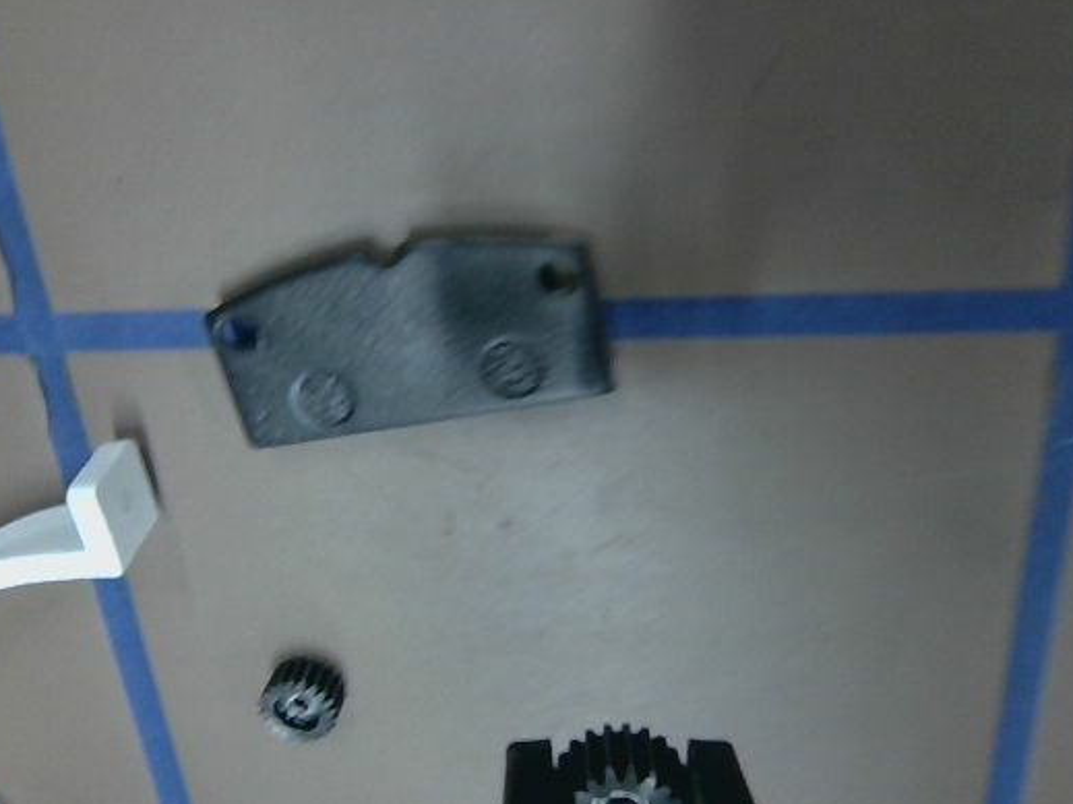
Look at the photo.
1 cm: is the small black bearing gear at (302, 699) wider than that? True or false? True
